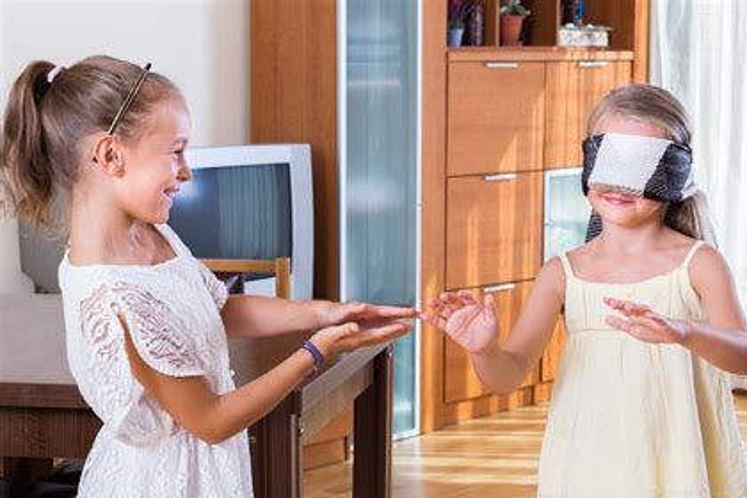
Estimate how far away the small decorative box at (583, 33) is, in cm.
623.4
